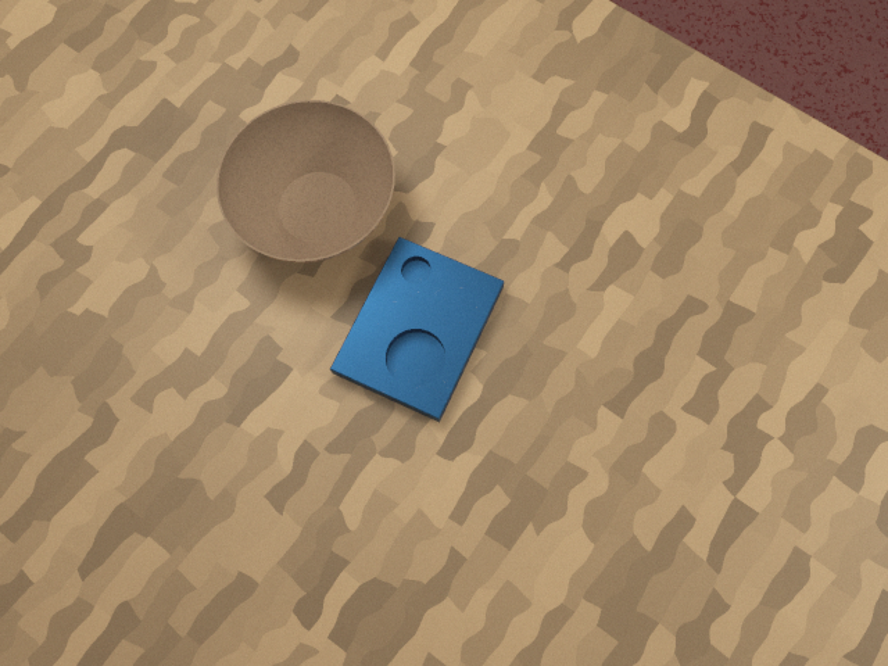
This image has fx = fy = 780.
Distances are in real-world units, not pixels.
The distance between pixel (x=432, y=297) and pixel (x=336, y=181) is 0.089 m.
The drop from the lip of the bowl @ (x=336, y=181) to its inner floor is 0.033 m.
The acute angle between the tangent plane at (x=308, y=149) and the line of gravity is 42°.
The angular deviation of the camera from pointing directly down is 17°.
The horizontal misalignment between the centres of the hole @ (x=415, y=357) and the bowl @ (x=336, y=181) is 0.103 m.
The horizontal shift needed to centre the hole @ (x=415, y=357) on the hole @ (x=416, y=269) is 0.047 m.
